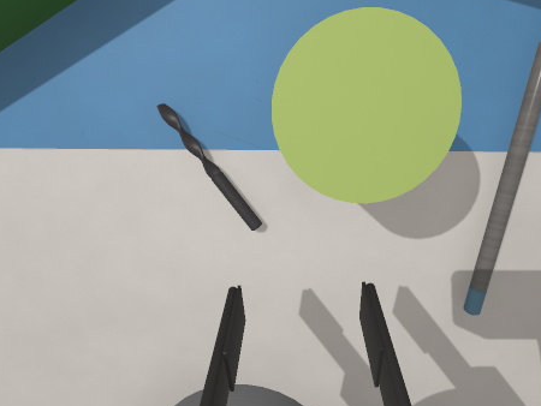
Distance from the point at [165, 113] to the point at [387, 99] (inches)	4 inches
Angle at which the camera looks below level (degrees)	75 degrees
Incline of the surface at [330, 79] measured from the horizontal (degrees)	0 degrees
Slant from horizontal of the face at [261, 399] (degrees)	90 degrees
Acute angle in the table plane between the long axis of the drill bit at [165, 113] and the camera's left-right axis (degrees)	52 degrees
